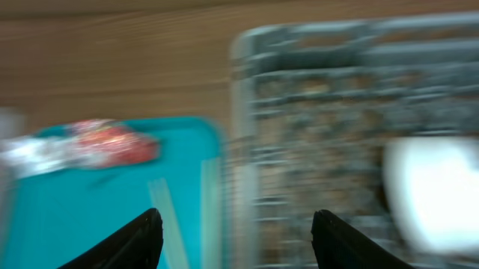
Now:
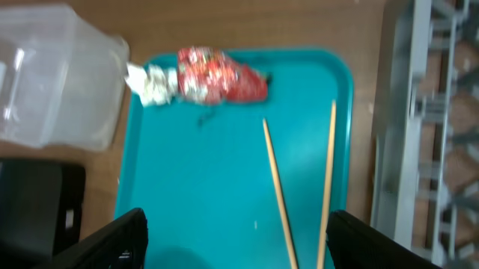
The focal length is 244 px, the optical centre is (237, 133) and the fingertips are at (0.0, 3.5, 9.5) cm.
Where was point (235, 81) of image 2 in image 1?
[125, 145]
